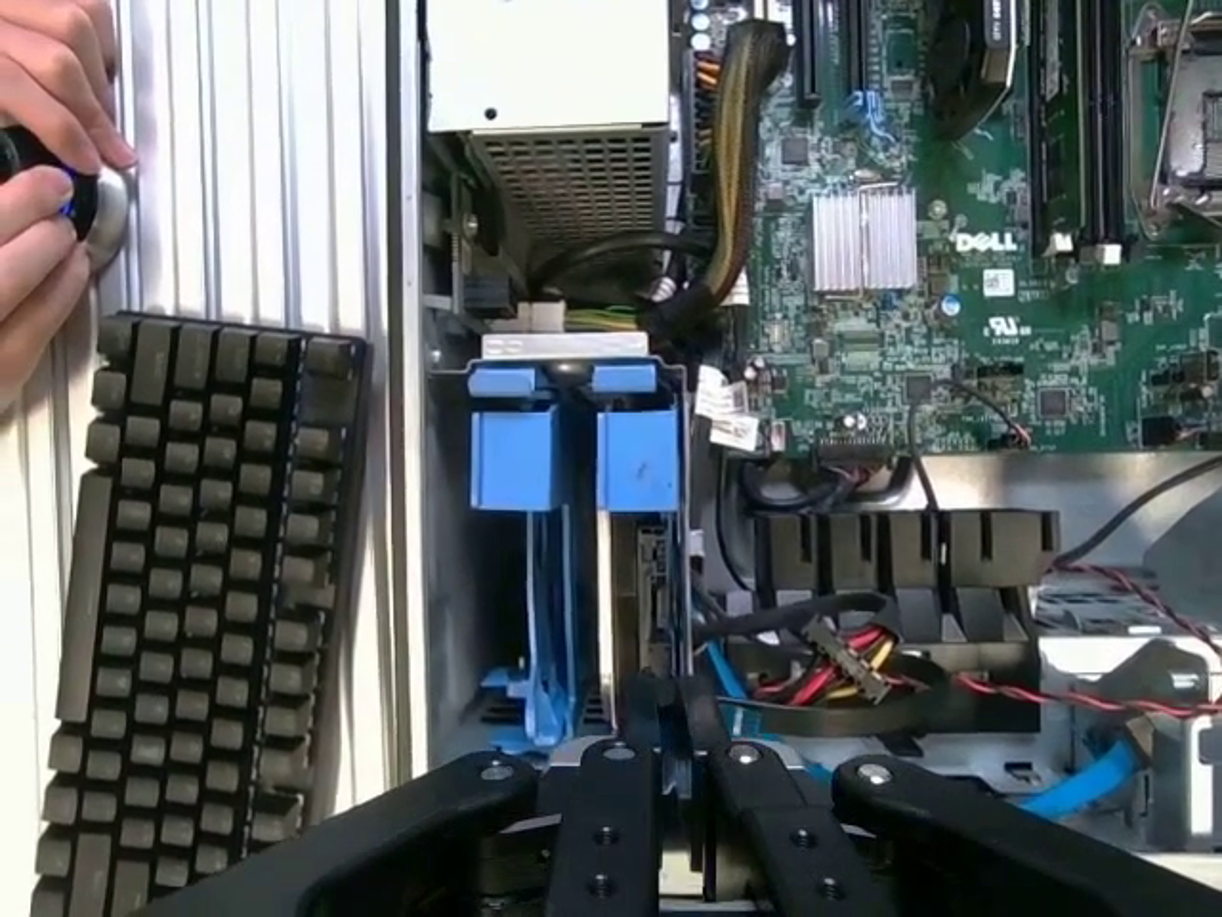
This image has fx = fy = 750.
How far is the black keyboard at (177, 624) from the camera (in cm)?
34.5
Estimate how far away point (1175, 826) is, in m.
0.194
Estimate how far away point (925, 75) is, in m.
0.327
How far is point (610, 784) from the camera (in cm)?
9.8
